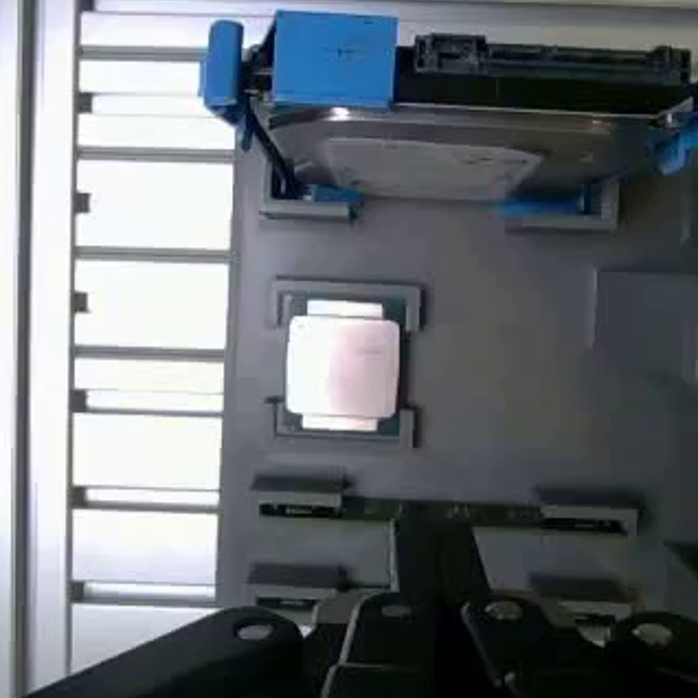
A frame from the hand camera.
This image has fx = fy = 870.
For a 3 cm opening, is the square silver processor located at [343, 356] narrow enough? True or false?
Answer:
false
